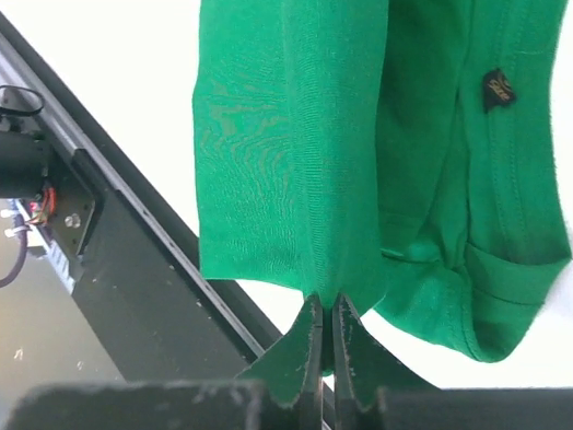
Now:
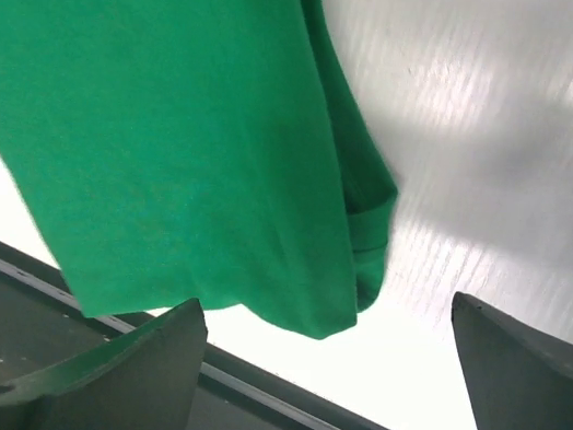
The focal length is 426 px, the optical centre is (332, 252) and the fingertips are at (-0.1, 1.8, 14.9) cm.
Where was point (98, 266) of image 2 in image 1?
[229, 227]
